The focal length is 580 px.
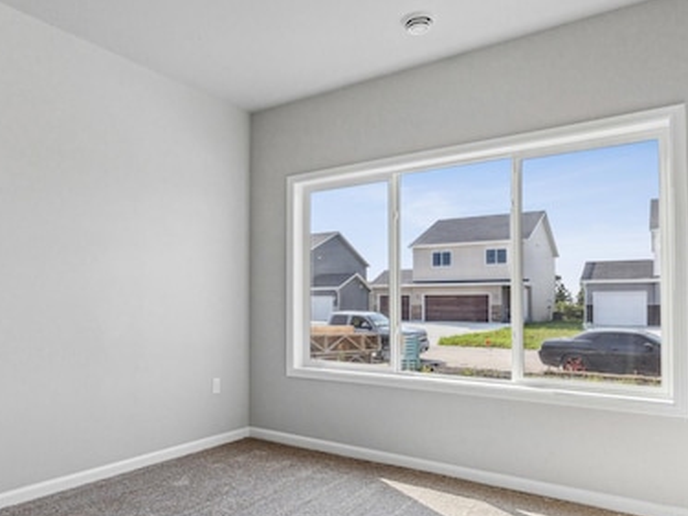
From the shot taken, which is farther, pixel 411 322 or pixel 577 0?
pixel 411 322

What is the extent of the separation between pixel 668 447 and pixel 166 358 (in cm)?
287

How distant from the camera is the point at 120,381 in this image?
339 centimetres

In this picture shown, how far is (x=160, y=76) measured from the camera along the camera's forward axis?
3819 mm

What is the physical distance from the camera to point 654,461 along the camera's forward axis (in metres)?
3.05

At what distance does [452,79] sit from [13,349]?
9.82ft

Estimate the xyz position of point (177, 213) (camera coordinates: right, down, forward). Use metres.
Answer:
(-1.16, -0.30, 3.89)

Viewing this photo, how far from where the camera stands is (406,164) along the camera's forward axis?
3.96 m

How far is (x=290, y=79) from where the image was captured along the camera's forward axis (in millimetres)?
4021

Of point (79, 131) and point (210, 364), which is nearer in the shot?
point (79, 131)

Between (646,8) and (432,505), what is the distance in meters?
2.75

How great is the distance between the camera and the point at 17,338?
2835 mm

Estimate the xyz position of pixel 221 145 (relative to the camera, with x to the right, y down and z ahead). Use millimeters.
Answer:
(-937, -832, 4328)

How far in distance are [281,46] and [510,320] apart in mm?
2126

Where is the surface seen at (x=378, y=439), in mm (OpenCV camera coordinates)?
(218, 1218, 3856)

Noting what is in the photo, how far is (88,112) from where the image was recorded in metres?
3.32

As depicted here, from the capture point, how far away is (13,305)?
2828mm

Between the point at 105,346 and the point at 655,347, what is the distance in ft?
9.94

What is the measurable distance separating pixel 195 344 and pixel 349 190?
1.58m

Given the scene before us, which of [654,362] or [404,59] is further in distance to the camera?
[404,59]

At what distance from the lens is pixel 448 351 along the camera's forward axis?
12.5ft
